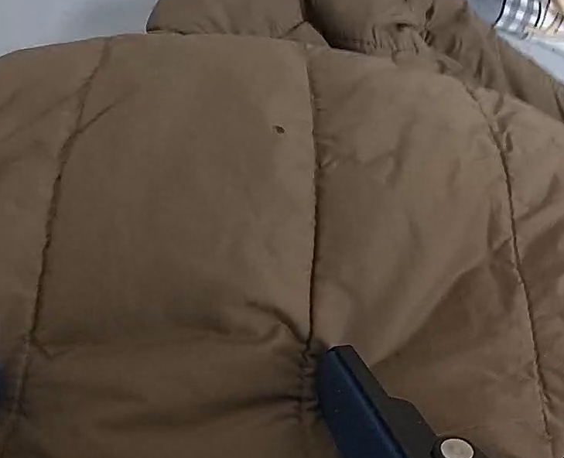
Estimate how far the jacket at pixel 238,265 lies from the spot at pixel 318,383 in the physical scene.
around 32 mm

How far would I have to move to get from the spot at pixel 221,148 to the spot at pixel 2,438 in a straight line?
around 88 mm

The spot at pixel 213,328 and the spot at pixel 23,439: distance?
around 48 mm

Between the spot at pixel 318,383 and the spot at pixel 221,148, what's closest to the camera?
the spot at pixel 318,383

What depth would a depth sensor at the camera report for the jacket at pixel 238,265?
around 106 mm

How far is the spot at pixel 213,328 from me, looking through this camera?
around 101 mm

